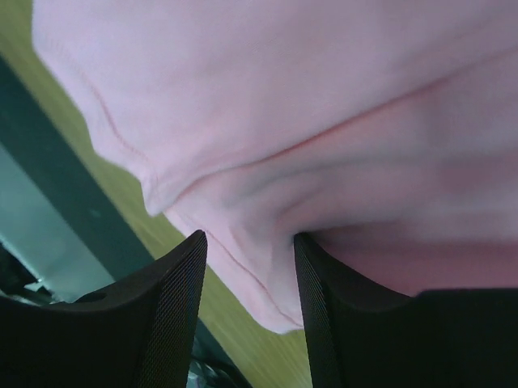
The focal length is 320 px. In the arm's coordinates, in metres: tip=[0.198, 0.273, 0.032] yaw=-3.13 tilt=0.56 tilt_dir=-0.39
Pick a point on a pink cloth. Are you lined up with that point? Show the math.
Pink cloth: pixel (350, 121)
Spot straight below the gripper: (260, 224)
Gap right in the image ≈ 0.035 m
Gap up in the image ≈ 0.062 m
Image right, in the arm's axes = (cos(yaw), sin(yaw)) = (cos(-3.13), sin(-3.13)) = (-1.000, -0.012)
Image up, in the arm's axes = (-sin(yaw), cos(yaw)) = (0.012, -1.000)
Move = gap right · image right + gap up · image up = 0.035 · (-1.000, -0.012) + 0.062 · (0.012, -1.000) = (-0.034, -0.062) m
Goal = tip + move = (0.198, 0.273) + (-0.034, -0.062) = (0.164, 0.211) m
Distance to move = √((-0.034)² + (-0.062)²) = 0.071 m
Lined up (within 0.02 m)? 0.071 ≥ 0.02, so no
